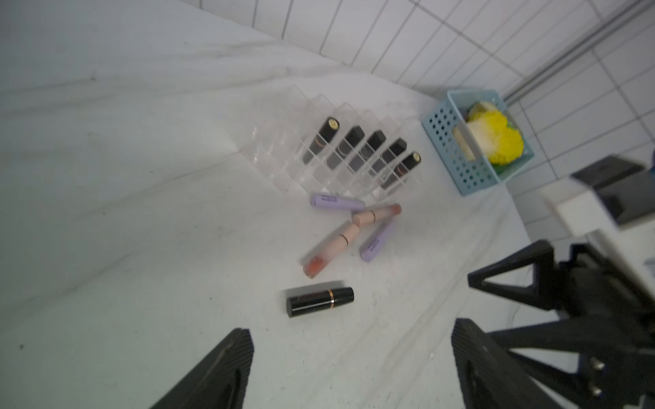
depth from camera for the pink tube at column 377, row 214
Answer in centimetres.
35.4 cm.

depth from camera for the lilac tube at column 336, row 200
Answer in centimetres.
32.7 cm.

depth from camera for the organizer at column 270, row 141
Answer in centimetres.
31.4 cm.

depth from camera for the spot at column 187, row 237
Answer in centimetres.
23.0 cm.

